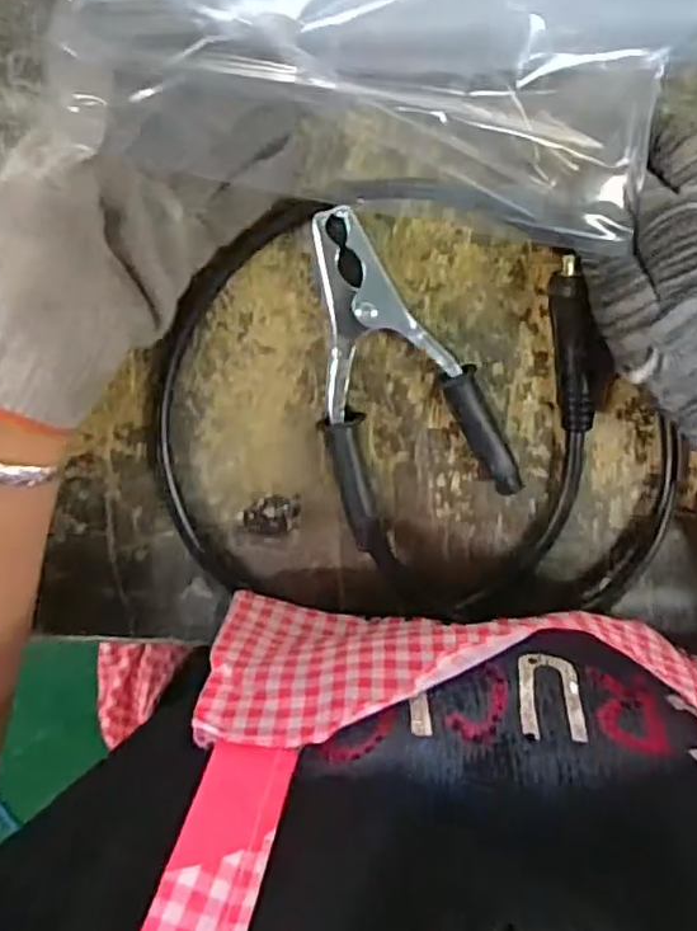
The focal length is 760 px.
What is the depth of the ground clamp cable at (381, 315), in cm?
34.3
